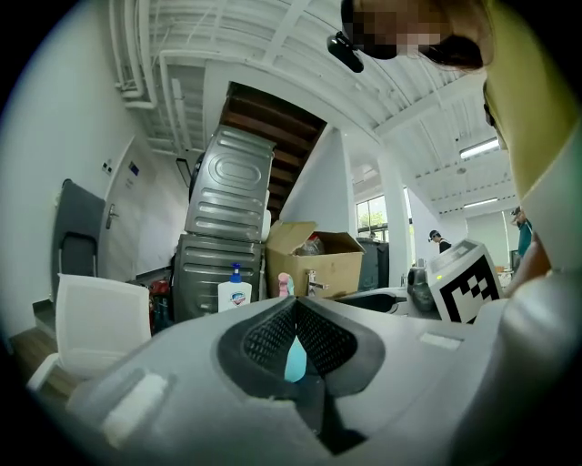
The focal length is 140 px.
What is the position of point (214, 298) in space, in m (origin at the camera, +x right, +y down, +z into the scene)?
(-0.452, 0.394, 0.684)

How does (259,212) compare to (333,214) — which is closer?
(259,212)

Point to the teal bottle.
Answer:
(293, 359)

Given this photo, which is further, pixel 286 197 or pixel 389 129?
pixel 286 197

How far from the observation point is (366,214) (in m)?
4.149

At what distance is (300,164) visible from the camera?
189.8cm

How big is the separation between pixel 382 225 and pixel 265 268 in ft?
13.024

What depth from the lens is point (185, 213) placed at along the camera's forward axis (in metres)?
3.234

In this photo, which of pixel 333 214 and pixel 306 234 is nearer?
pixel 306 234

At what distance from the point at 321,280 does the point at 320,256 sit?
14.1 cm

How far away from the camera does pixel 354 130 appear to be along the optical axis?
4.648 feet

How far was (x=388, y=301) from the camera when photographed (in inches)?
5.99

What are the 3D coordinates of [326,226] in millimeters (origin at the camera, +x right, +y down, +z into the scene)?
(384, -54, 1502)

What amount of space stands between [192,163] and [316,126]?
2.371m

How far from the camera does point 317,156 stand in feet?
5.971

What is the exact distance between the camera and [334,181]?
4.836ft

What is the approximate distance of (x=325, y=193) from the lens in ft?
5.252

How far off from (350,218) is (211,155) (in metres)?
1.251
